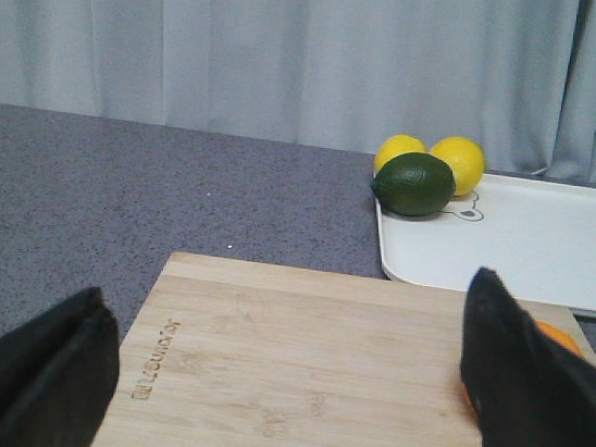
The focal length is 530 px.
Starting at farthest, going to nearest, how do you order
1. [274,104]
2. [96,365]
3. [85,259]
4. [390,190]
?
[274,104] → [390,190] → [85,259] → [96,365]

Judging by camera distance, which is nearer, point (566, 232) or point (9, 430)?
point (9, 430)

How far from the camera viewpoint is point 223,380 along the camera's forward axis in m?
0.33

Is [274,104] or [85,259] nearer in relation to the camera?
[85,259]

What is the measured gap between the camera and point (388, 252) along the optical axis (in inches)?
19.98

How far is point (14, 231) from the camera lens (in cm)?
47.7

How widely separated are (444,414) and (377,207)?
271 mm

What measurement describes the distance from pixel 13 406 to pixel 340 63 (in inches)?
25.79

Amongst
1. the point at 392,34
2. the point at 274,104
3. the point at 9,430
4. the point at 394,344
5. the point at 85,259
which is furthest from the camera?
the point at 274,104

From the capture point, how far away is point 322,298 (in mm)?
410

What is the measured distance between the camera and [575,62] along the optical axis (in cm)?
64.7

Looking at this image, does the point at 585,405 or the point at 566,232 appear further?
the point at 566,232

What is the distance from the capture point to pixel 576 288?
0.49 metres

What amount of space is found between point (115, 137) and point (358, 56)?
326mm

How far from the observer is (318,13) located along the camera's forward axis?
0.65 meters

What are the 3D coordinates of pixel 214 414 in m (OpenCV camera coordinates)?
(-0.047, 0.109, 0.308)

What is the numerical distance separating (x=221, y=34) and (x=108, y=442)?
0.52 m

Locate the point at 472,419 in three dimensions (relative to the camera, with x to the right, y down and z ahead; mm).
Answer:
(105, 118, 324)

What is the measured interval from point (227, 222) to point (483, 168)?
11.79 inches

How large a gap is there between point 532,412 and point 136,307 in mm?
360

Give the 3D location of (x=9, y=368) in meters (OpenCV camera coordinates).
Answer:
(-0.038, 0.019, 0.072)

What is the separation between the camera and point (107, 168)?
60.7 centimetres

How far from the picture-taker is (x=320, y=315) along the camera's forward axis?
392 mm
